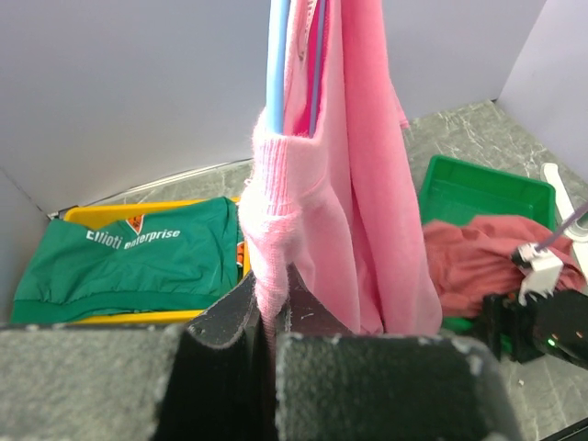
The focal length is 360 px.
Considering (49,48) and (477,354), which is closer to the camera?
(477,354)

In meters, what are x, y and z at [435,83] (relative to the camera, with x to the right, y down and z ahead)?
(0.355, -0.347, 0.886)

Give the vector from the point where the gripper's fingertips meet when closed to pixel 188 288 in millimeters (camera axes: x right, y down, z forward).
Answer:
(-177, 99, 482)

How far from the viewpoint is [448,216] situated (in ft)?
2.348

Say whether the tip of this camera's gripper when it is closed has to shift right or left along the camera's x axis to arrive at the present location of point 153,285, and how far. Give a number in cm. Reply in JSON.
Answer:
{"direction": "left", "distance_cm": 23.8}

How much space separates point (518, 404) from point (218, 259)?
0.532 m

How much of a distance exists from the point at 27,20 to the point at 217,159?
1.387 ft

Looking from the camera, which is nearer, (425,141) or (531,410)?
(531,410)

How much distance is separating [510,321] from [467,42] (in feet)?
2.174

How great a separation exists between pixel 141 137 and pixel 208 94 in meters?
0.167

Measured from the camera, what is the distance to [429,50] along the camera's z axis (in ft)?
2.652

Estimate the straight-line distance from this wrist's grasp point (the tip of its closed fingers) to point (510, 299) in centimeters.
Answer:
45.3

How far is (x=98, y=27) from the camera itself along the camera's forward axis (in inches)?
22.33

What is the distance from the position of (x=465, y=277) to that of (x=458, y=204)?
24.8cm

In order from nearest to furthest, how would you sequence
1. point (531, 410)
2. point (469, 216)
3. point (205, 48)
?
point (531, 410) → point (205, 48) → point (469, 216)

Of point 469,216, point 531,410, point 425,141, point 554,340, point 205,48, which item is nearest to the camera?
point 554,340

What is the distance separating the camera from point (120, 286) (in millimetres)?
620

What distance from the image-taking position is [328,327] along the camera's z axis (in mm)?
79

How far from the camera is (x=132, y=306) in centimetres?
59.6

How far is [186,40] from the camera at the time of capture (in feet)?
2.070

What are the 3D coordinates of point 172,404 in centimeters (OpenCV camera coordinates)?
(-1.2, 1.7, 3.4)

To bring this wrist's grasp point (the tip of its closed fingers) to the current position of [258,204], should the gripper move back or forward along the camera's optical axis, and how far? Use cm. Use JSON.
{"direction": "back", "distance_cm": 6.8}

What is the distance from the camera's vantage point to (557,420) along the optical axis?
0.529m

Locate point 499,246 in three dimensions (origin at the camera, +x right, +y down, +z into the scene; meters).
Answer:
(0.302, 0.035, 0.521)

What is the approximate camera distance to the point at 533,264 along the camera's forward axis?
1.521 feet

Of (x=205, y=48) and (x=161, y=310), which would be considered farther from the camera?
(x=205, y=48)

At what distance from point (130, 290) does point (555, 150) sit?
100.8 centimetres
